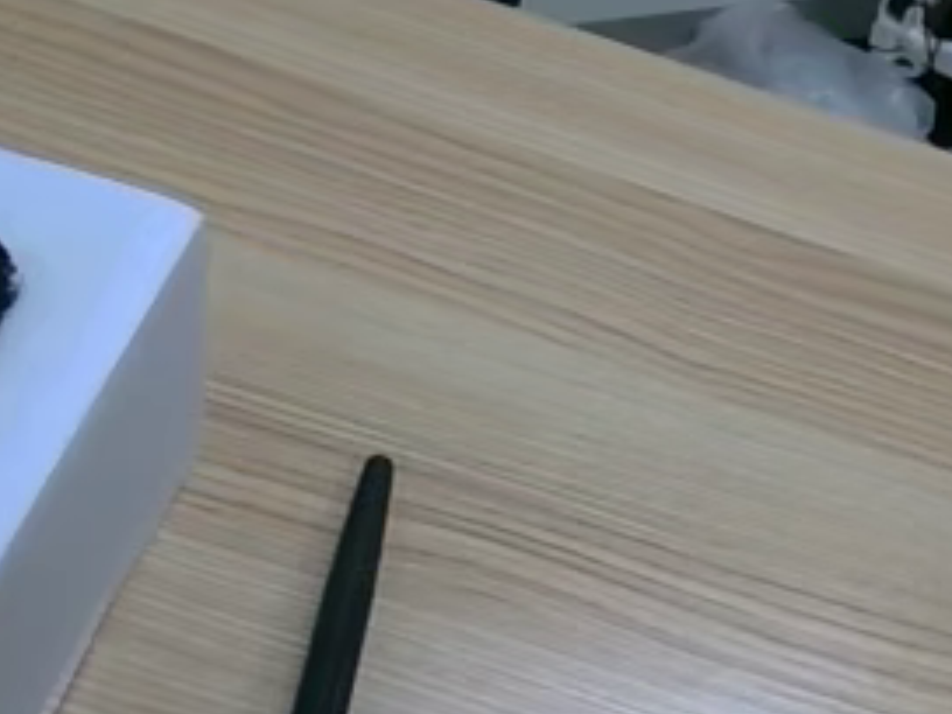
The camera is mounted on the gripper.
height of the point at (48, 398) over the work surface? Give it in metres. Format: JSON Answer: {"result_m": 0.078}
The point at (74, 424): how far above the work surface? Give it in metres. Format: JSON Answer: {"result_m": 0.077}
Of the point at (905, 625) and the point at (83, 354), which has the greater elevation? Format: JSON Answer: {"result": "point at (83, 354)"}
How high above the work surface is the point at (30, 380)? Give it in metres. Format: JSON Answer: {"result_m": 0.079}
